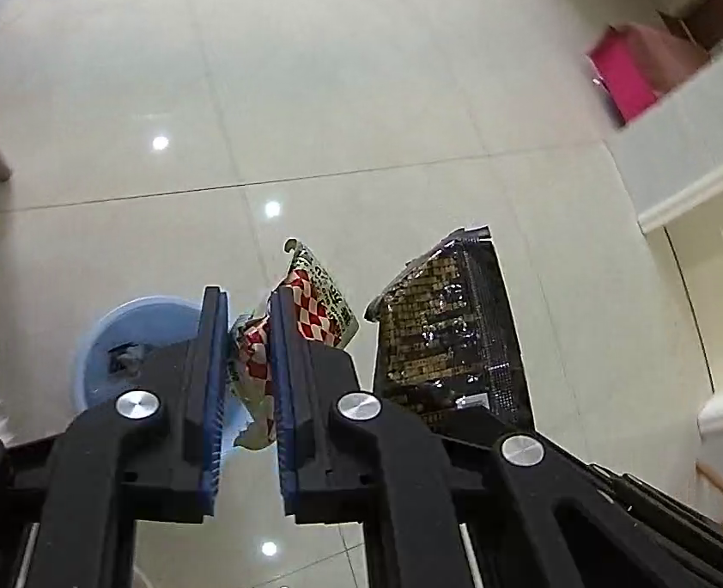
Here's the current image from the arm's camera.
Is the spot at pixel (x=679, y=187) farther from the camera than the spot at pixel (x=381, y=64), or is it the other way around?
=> spot at pixel (x=679, y=187)
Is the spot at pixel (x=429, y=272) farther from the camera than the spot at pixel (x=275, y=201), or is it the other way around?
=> spot at pixel (x=275, y=201)
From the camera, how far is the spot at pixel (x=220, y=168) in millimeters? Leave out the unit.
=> 1063
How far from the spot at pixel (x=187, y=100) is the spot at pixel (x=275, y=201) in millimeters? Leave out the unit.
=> 301
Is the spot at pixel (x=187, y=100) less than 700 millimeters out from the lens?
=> no
